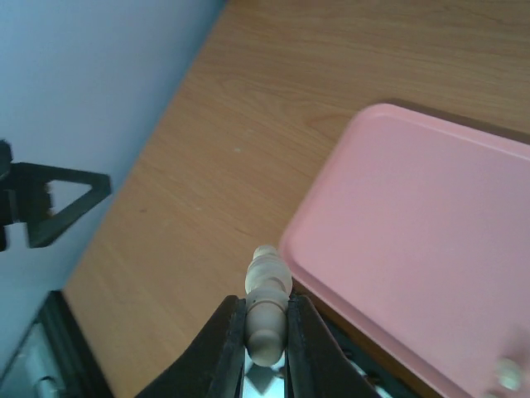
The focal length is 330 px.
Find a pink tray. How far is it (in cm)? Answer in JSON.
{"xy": [407, 235], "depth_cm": 32.2}
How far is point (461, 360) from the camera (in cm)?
27.2
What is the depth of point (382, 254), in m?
0.331
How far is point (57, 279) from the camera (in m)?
0.691
